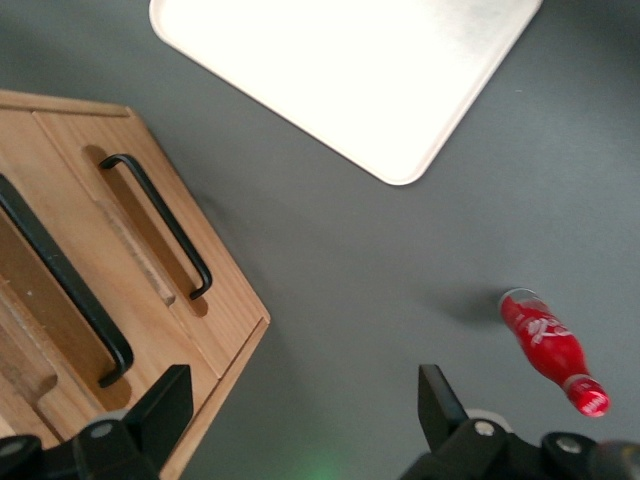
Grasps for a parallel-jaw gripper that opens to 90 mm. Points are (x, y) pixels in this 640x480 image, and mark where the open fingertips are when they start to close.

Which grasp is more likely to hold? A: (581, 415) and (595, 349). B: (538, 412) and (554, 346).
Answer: A

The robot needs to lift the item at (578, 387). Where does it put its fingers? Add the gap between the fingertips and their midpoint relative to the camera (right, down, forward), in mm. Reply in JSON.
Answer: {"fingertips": [[547, 390], [597, 363]], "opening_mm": 50, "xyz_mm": [229, 127, 354]}

